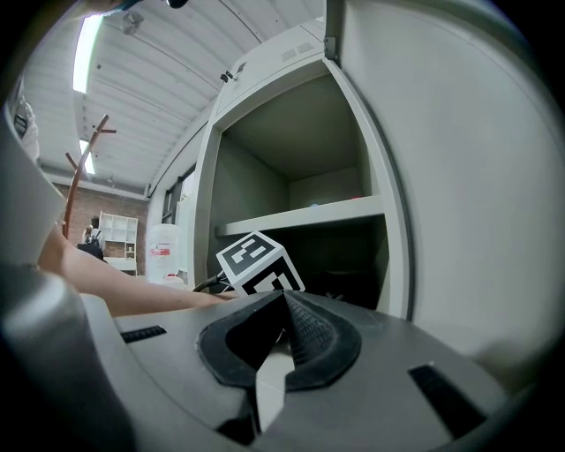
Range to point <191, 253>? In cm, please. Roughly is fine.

approx. 19 centimetres

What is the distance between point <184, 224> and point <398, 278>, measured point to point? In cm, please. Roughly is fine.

approx. 256 centimetres

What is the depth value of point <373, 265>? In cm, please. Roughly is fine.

approx. 30 centimetres

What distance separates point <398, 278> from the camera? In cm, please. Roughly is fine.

approx. 6 centimetres

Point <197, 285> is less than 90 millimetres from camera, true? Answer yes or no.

no

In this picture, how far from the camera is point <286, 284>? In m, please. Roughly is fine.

approx. 0.14 metres

